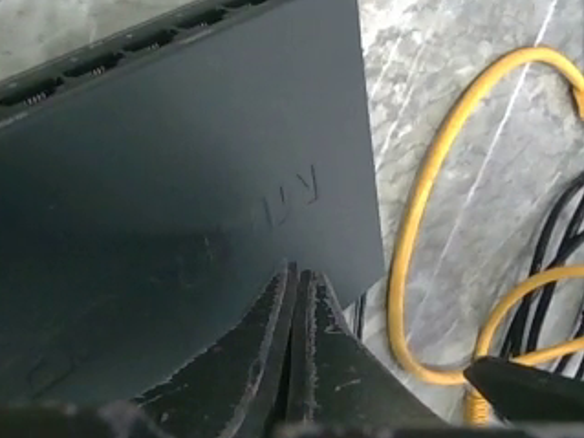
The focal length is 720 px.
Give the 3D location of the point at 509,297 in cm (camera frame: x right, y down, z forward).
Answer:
(10.9, 3.9, 35.5)

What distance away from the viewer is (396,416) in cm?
7.7

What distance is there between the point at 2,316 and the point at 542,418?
171mm

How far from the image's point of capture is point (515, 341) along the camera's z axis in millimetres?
384

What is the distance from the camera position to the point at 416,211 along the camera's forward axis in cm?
27.2

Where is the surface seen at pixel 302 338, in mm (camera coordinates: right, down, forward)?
(2, 17, 103)

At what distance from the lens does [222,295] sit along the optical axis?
0.596 ft

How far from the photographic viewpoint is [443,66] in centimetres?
26.8

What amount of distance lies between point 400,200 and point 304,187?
0.091m

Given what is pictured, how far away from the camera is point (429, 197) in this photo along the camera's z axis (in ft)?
0.948

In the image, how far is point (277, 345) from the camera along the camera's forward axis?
10.1cm

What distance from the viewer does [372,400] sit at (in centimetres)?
8.1

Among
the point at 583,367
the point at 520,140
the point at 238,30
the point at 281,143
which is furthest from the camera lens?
the point at 583,367

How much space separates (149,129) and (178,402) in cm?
8.1

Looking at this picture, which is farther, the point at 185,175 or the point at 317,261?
the point at 317,261

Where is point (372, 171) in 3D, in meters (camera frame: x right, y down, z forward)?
(0.024, -0.014, 0.212)

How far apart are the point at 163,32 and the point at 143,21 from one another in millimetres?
12

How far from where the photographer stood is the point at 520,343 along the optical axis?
0.385m

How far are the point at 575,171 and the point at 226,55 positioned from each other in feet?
0.971

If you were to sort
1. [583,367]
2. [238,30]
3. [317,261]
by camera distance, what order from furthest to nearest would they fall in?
[583,367]
[317,261]
[238,30]

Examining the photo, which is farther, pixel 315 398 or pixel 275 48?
pixel 275 48

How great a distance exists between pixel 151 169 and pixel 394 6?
0.396 ft

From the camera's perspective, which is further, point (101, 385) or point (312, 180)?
point (312, 180)
